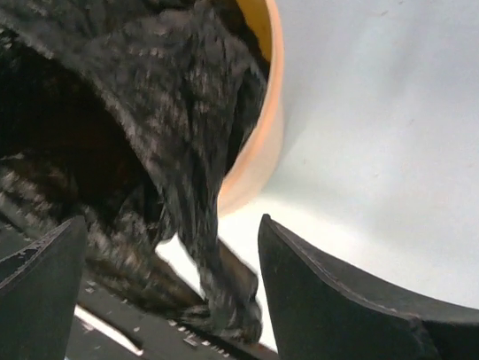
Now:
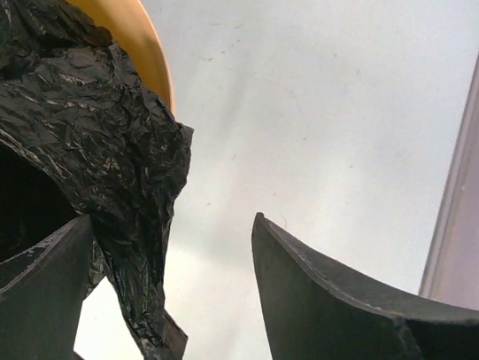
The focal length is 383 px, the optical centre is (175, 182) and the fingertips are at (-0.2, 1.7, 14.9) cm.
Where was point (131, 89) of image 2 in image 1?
[199, 36]
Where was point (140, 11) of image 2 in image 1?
out of view
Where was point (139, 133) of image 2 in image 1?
[196, 71]
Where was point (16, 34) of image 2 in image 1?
[131, 5]
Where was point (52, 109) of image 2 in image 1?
[129, 57]
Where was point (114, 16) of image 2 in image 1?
out of view
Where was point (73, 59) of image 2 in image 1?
[161, 17]
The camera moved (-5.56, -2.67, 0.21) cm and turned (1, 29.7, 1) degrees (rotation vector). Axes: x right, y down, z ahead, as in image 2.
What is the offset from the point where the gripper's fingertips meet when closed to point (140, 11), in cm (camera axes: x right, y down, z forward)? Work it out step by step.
Match in image 1: out of view, so can't triangulate
Depth ≈ 22.3 cm
Right of the camera = (x - centre x) * depth / focal length = (140 - 175) * 22.3 / 383 = -2.0 cm
Down from the camera = (y - centre y) * depth / focal length = (11 - 182) * 22.3 / 383 = -10.0 cm
From the fingertips = (right, down, depth) - fingertips = (-2.0, -10.0, 22.3) - (-0.2, 1.7, 14.9) = (-1.8, -11.7, 7.4) cm
If I closed now, would that point be between the fingertips? no
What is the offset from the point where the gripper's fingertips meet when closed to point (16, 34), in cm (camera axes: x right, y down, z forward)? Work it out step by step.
Match in image 1: (131, 5)
Lens distortion: small
Without the rotation = (131, 5) rotated by (-1, -29.7, -1) degrees = (-108, -24)
Shift in x = -108 - 16 = -124 px
Pixels from centre = -108 - 175 = -283 px
Depth = (focal length * move right - pixels from centre * move ahead) / shift = (383 * (-5.56) - (-283) * 0.21) / (-124) = (-2129.48 - (-59.43)) / (-124) = -2070.05 / (-124) = 16.7 cm
Right of the camera = (x - centre x) * depth / focal length = (16 - 175) * 16.7 / 383 = -6.9 cm
Down from the camera = (y - centre y) * depth / focal length = (34 - 182) * 16.7 / 383 = -6.5 cm
From the fingertips = (right, down, depth) - fingertips = (-6.9, -6.5, 16.7) - (-0.2, 1.7, 14.9) = (-6.7, -8.2, 1.8) cm
If I closed now, would that point be between the fingertips? no
